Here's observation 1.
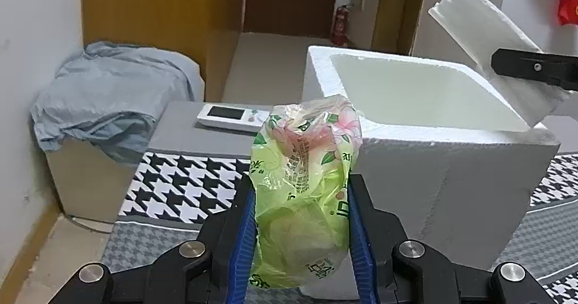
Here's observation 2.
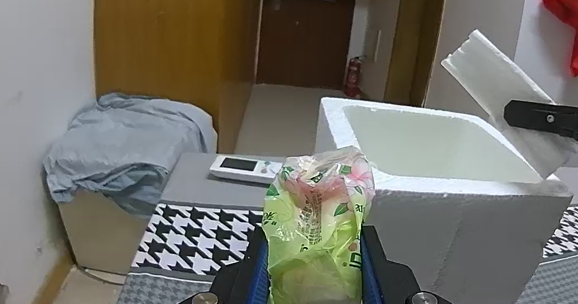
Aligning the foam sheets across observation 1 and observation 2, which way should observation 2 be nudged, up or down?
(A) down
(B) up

B

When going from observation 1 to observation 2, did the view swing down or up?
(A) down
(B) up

B

